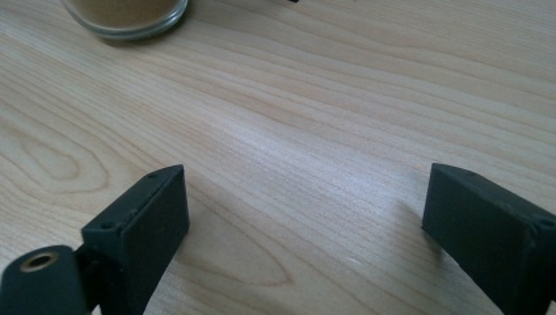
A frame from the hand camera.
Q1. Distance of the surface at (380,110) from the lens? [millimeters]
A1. 123 mm

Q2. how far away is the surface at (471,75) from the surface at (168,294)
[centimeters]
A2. 15.6 cm

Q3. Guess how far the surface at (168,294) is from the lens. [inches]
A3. 3.5 in

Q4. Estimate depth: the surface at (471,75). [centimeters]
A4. 13.3 cm

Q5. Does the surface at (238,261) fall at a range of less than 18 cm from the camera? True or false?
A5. true

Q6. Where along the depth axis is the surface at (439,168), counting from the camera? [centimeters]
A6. 7.8 cm

